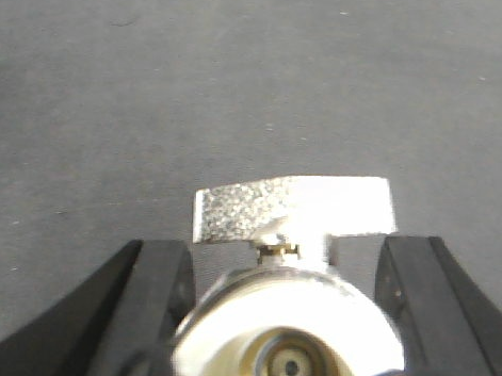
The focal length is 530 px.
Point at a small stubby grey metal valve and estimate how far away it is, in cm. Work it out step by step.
Pixel: (287, 215)
Edges: (194, 219), (394, 219)
Span in the image = 394 - 194 = 200 px
Actual span ≈ 5.1 cm
Distance = focal length × actual span / span in the image = 530 × 5.1 / 200 = 13.5 cm
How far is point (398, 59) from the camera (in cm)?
58.0
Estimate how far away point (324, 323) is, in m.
0.098
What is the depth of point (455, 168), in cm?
50.0
